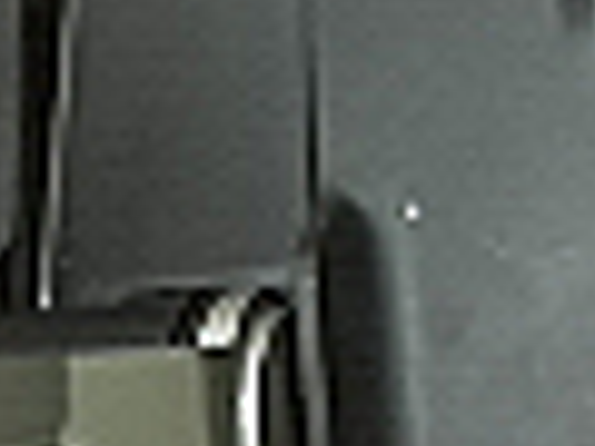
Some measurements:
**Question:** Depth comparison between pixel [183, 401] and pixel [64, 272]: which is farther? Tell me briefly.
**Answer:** That would be pixel [64, 272].

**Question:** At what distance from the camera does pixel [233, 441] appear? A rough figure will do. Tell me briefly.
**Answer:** Approximately 36 cm.

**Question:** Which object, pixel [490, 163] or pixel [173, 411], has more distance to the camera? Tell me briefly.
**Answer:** Pixel [490, 163] sits farther back.

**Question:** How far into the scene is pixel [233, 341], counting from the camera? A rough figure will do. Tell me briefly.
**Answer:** Approximately 38 cm.

